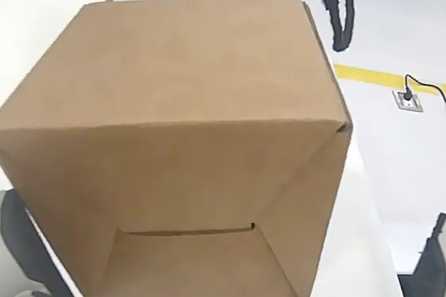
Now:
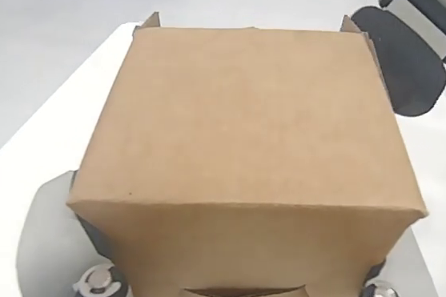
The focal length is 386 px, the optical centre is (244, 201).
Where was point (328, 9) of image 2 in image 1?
out of view
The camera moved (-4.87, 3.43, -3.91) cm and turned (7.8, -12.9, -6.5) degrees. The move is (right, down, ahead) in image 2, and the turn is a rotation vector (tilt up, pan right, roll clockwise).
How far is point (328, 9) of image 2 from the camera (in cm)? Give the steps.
Match in image 1: out of view, so can't triangulate
Depth by eye ≈ 234.9 cm
